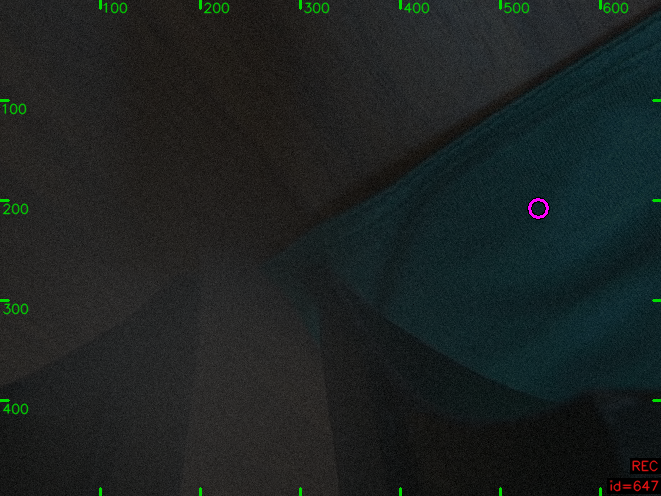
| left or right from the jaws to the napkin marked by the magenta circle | right |
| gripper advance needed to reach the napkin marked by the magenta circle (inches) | 0.4 |
